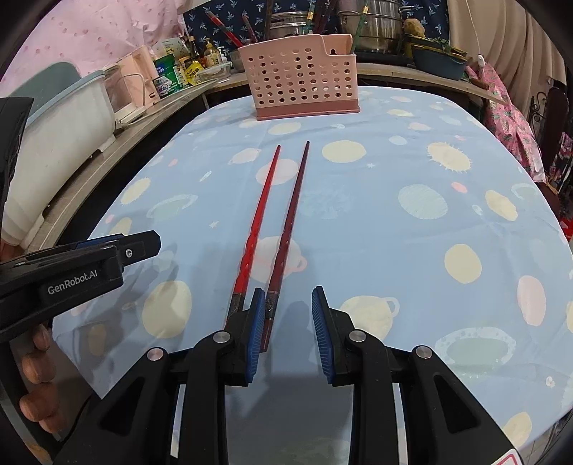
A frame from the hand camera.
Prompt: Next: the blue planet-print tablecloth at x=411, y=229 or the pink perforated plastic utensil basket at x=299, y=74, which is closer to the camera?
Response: the blue planet-print tablecloth

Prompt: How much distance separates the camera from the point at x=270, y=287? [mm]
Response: 147 millimeters

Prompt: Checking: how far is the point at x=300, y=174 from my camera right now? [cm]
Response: 22.1 centimeters

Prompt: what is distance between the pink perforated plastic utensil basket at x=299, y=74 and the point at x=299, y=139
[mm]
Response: 132 millimeters

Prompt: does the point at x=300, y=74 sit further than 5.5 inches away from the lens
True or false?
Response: true

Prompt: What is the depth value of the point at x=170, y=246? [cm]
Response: 19.3 centimeters

